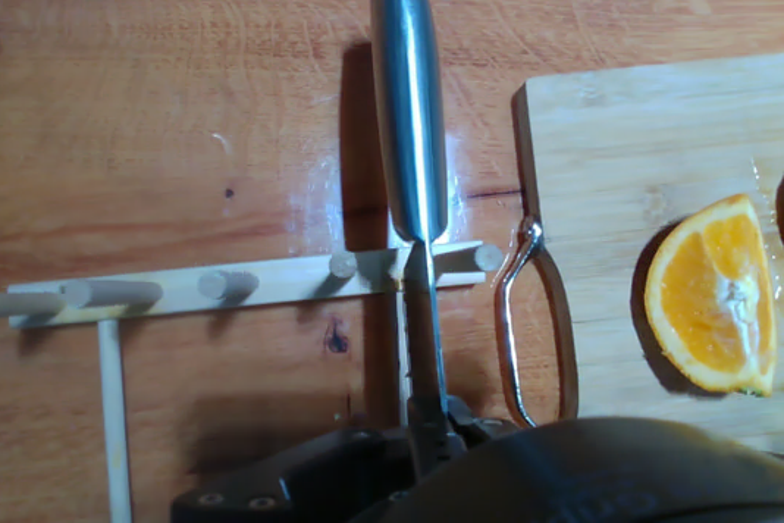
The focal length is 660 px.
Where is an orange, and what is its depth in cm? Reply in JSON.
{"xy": [706, 290], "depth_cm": 26.7}
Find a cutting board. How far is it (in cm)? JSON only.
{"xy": [652, 140], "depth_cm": 29.9}
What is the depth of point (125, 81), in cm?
31.9
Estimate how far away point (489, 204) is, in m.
0.315
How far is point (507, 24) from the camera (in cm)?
32.0
